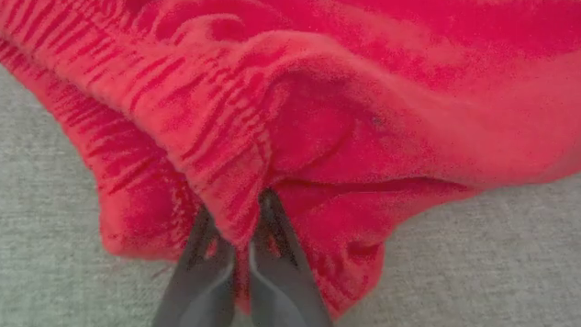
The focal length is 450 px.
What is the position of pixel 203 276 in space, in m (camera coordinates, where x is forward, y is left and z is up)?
(0.078, 0.015, -0.020)

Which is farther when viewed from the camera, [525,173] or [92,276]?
[525,173]

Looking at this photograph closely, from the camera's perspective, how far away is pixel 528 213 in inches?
5.97

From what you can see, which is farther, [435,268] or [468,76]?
[468,76]

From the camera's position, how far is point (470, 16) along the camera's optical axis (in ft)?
0.557

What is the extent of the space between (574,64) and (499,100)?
0.133ft

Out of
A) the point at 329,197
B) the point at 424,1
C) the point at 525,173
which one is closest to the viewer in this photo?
the point at 329,197

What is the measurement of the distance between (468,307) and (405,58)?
8.1 centimetres

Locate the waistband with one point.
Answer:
(186, 100)

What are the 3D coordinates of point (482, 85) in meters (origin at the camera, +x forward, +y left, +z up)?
(0.159, -0.066, 0.027)

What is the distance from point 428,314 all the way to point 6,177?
4.69 inches

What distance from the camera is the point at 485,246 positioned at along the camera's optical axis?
14.0 cm

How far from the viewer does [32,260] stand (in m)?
0.105

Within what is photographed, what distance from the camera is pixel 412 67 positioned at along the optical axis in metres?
0.154

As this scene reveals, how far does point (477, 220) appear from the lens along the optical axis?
0.145 metres

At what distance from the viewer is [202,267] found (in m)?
0.080

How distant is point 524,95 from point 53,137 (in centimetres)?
15.2

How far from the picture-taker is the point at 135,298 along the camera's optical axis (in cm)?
10.6
